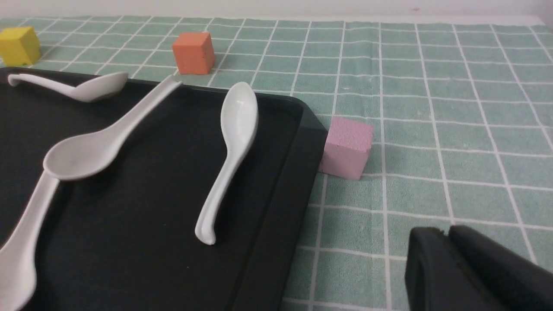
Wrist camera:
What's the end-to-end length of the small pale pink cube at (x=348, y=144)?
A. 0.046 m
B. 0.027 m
A. 0.046 m
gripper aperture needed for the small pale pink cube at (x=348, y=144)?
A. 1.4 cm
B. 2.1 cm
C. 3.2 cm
C. 3.2 cm
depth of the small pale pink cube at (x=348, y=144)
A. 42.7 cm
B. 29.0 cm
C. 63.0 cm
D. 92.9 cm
B. 29.0 cm
